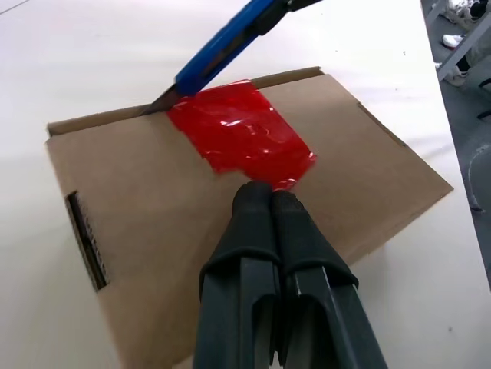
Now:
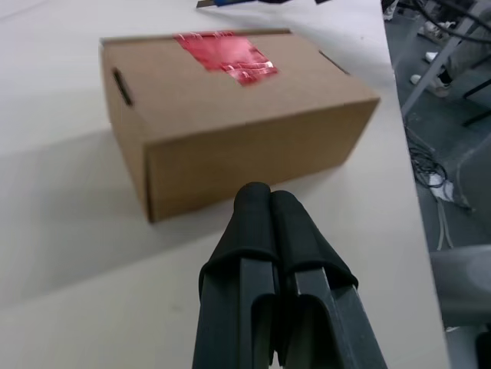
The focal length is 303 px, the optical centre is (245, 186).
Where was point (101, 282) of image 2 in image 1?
out of view
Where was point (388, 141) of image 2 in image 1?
[449, 229]
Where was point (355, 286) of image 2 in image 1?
on the gripper
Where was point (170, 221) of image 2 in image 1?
out of view
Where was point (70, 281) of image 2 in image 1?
out of view
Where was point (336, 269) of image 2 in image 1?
on the gripper
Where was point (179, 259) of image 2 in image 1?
out of view
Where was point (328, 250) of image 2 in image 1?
on the gripper
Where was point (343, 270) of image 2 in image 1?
on the gripper
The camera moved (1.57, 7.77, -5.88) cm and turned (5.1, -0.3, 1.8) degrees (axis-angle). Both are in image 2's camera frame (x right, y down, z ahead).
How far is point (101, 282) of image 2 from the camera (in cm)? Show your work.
Match in image 1: out of view, so can't triangulate
Estimated depth ~ 13.8 cm
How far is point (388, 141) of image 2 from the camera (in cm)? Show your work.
Match in image 1: (449, 229)
Lens distortion: small
Corrected for the turn = (449, 229) rotated by (-5.1, 0.3, -1.8) degrees = (456, 251)
Disparity in y = 251 - 141 = 110 px
Pixels from centre = 251 - 186 = 65 px
Depth = (focal length * move down - pixels from centre * move ahead) / disparity = (303 * 7.77 - 65 * (-5.88)) / 110 = (2354.31 - (-382.2)) / 110 = 2736.51 / 110 = 24.9 cm
